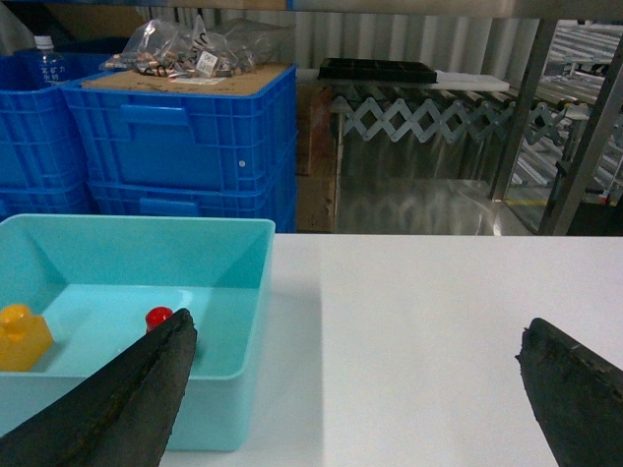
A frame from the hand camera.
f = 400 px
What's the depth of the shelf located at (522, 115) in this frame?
123.9 centimetres

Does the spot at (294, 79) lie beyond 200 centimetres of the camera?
no

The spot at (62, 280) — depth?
51.1 centimetres

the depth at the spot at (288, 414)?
36.4 centimetres

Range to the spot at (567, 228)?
103.0 centimetres

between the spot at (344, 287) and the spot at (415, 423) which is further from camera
the spot at (344, 287)

